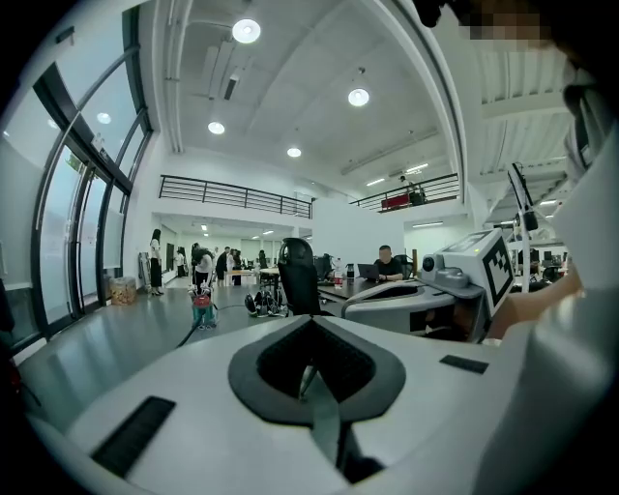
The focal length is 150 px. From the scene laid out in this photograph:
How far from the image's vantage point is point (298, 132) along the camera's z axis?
5.221m

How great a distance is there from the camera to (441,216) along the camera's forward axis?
13.243 feet

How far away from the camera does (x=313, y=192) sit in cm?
796.4

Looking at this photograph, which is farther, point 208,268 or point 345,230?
point 345,230

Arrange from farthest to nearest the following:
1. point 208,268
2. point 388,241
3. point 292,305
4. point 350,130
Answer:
1. point 350,130
2. point 388,241
3. point 208,268
4. point 292,305

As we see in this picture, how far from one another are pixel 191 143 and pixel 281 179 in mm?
4253

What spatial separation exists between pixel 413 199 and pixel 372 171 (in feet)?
12.032

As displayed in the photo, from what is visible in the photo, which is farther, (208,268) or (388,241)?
(388,241)

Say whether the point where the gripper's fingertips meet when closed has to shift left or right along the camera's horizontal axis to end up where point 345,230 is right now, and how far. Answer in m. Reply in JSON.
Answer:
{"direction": "right", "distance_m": 1.320}

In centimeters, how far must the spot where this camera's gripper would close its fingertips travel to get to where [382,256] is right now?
241.7

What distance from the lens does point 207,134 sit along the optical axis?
12.757 feet

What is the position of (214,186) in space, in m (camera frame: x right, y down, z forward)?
(-3.614, -2.240, 4.738)

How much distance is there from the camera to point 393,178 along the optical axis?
26.236 feet

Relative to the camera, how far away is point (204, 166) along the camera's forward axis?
177.90 inches

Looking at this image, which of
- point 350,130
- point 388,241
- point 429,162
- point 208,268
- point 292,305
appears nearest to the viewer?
point 292,305

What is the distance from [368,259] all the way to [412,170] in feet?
21.912

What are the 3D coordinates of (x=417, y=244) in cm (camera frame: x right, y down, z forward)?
(459.5, -4.1, 541.2)

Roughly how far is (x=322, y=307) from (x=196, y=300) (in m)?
2.348

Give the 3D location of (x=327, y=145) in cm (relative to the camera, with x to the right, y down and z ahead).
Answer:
(82.3, -464.1, 599.3)

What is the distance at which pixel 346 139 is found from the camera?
5.579m

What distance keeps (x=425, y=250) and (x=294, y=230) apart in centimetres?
575.7

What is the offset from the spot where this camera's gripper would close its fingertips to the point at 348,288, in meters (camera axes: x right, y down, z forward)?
(0.424, 0.431, 1.443)

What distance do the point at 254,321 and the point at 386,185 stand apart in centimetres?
993.4

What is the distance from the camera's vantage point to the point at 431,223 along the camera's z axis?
16.392 feet

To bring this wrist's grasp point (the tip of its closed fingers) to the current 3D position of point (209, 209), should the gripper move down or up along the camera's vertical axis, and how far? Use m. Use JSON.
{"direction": "up", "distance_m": 1.337}

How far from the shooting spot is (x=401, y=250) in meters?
3.723
